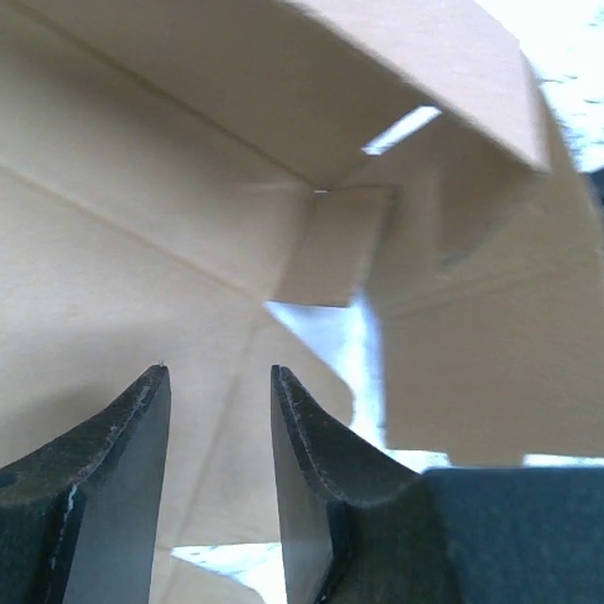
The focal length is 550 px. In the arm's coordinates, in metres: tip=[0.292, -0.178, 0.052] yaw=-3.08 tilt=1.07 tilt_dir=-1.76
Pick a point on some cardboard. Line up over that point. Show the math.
Cardboard: pixel (19, 213)
Where the gripper would land: (175, 379)
Gap right in the picture ≈ -0.051 m
Gap up in the picture ≈ 0.050 m
Picture right, in the arm's axes = (cos(yaw), sin(yaw)) = (cos(-3.08), sin(-3.08)) = (-0.998, -0.062)
Picture up, in the arm's axes = (-sin(yaw), cos(yaw)) = (0.062, -0.998)
Move = gap right × picture right + gap up × picture up = -0.051 × (-0.998, -0.062) + 0.050 × (0.062, -0.998) = (0.054, -0.047) m
Target = tip + move = (0.292, -0.178) + (0.054, -0.047) = (0.346, -0.225) m
Distance to move = √(0.054² + (-0.047)²) = 0.072 m
Lined up before moving (within 0.02 m)? 0.072 ≥ 0.02, so no
